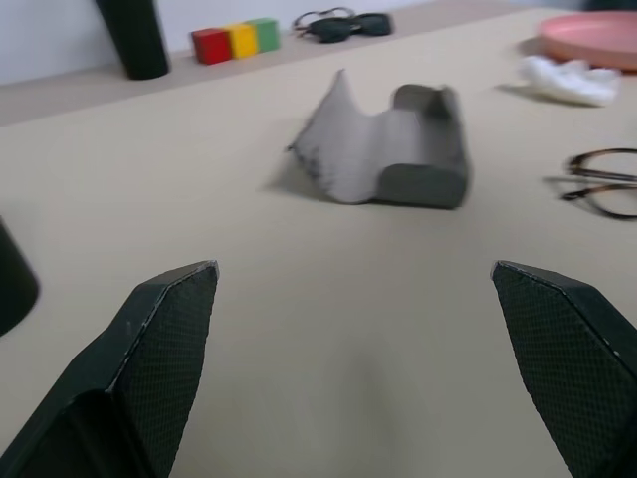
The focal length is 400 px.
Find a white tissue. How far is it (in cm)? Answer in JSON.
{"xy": [571, 82], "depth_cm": 38.3}
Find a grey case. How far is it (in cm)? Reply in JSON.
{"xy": [392, 146], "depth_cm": 33.4}
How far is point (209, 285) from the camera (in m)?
0.097
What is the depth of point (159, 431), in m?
0.066
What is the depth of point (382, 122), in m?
0.376
